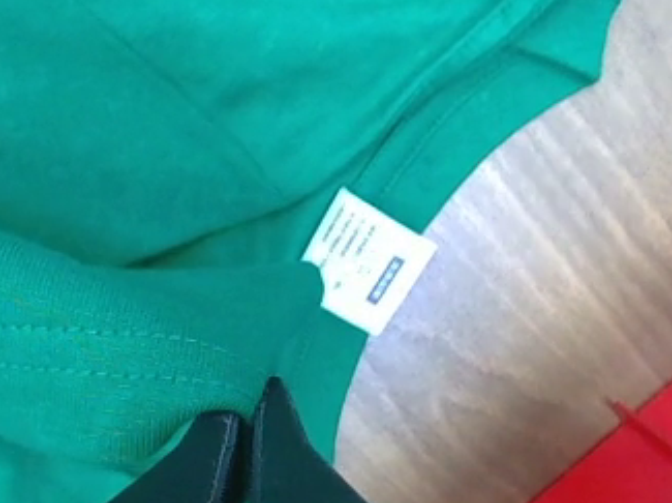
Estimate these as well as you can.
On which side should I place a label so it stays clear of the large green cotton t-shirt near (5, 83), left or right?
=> right
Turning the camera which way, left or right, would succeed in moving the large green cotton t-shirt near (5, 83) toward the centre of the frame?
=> left
